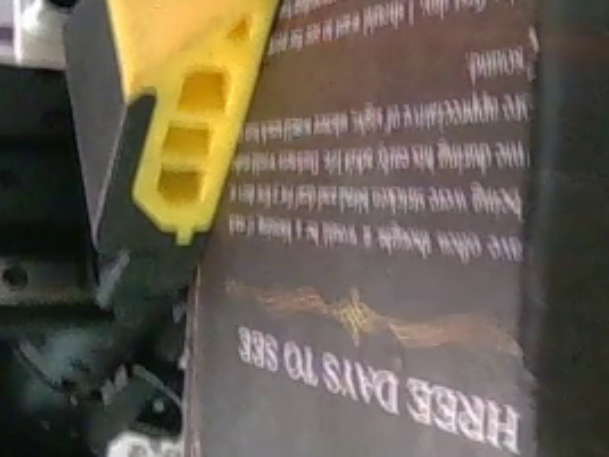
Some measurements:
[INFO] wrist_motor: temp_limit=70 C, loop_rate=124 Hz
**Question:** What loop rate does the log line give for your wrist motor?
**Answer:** 124 Hz

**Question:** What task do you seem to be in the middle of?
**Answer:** Handling a book or printed page

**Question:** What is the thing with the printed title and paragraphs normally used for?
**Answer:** Reading

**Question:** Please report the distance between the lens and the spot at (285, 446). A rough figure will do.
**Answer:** Depth: 0.17m.

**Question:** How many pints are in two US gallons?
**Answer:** 16 pints

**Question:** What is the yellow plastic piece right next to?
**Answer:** The dark page with printed text

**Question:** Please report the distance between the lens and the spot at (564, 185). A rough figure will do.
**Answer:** The spot at (564, 185) sits about 0.11m away.

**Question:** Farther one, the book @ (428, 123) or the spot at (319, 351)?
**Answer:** The spot at (319, 351) is the farther one.

